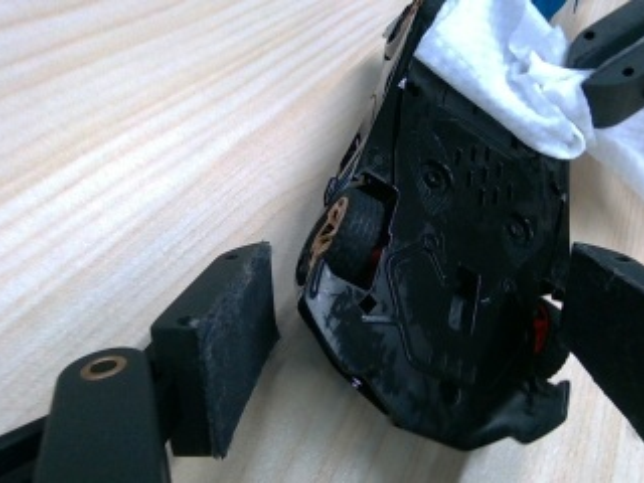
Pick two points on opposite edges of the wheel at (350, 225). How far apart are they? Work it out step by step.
Physical span ≈ 1.7 cm
Opposite edges: (334, 271), (362, 194)
Span in pixels = sqrt((362 - 334)^2 + (271 - 194)^2) = 82 px
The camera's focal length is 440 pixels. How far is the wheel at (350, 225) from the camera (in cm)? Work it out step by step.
Distance = focal length * physical span / span in pixels = 440 * 1.7 / 82 = 9.1 cm
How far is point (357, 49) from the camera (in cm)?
18.7
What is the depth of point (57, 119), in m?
0.124
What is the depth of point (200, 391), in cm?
6.2
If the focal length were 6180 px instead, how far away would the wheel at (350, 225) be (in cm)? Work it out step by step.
Distance = focal length * physical span / span in pixels = 6180 * 1.7 / 82 = 128.1 cm
